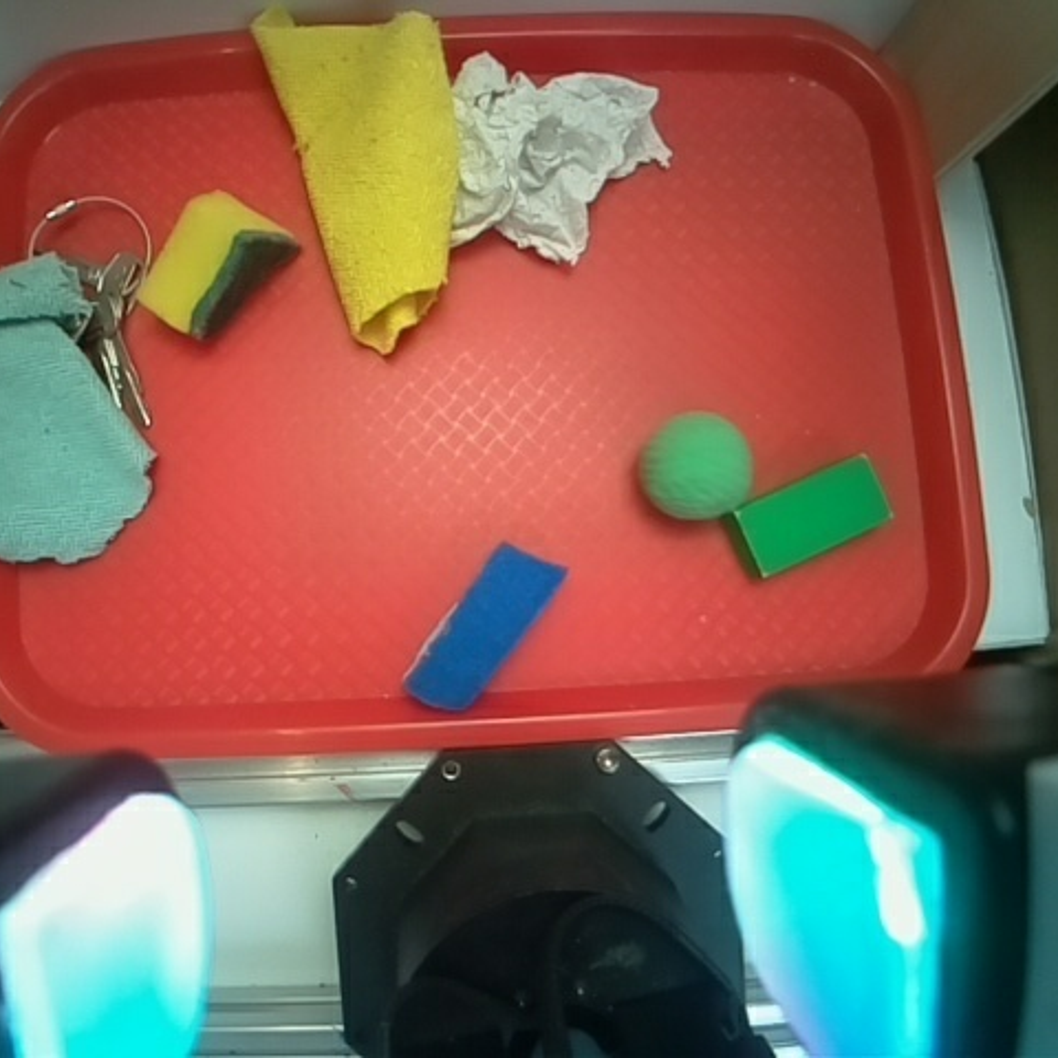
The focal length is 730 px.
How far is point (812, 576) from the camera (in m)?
0.306
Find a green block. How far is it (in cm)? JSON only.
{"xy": [807, 514], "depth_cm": 29.4}
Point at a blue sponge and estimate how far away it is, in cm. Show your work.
Pixel: (486, 627)
Endpoints: (429, 706), (536, 558)
Size in the image = √((536 - 429)² + (706 - 558)²) = 183 px
Physical size ≈ 7.1 cm
Distance from the camera = focal length × physical size / size in the image = 730 × 7.1 / 183 = 28.3 cm
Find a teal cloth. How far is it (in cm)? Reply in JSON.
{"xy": [25, 430], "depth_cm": 29.7}
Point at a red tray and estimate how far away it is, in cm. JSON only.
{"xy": [355, 640], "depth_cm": 30.1}
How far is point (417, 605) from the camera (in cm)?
30.3
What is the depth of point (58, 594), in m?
0.302
